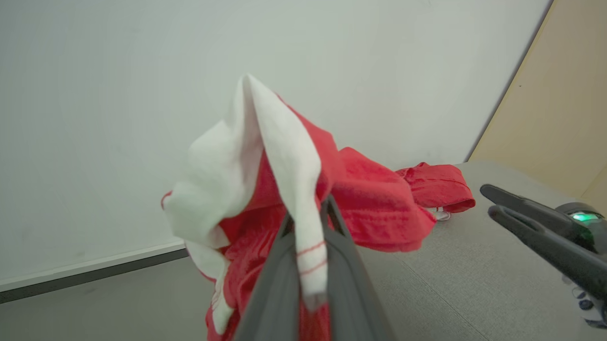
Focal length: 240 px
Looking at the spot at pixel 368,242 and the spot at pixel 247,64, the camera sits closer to the spot at pixel 368,242.
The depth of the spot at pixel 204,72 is 54.6cm.
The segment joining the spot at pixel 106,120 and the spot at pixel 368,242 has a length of 58.2cm.
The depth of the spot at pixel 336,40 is 68.3cm.
